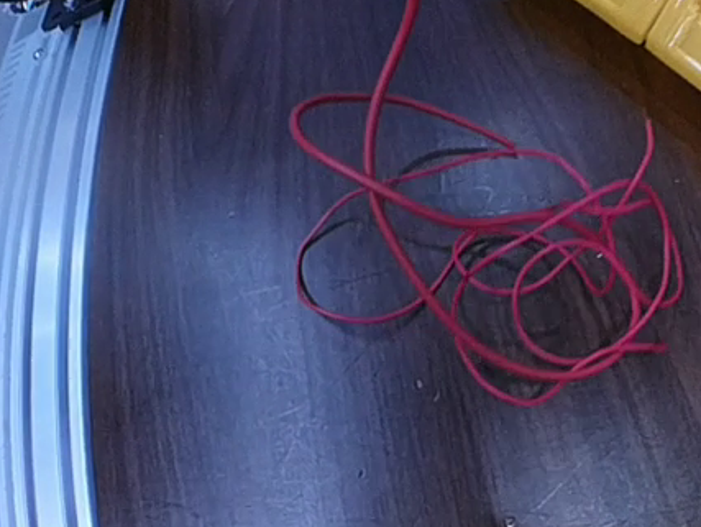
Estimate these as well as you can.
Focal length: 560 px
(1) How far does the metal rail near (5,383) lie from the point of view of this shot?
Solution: 0.269 m
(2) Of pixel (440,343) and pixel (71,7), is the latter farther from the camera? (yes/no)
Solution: yes
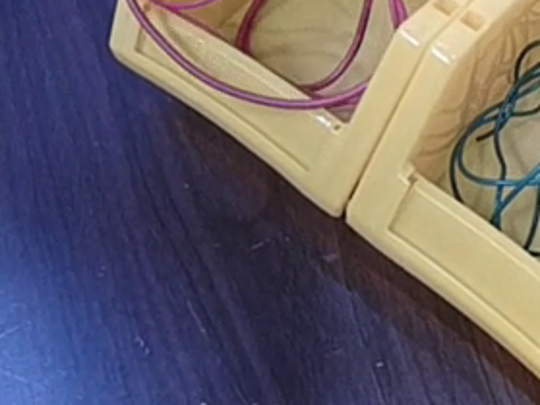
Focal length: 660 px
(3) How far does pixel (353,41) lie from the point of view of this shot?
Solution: 0.278 m
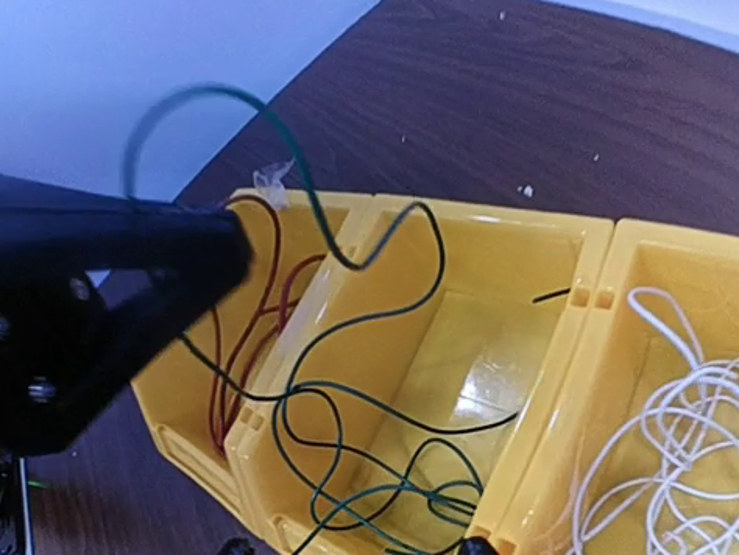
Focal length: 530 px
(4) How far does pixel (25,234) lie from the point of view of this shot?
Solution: 0.096 m
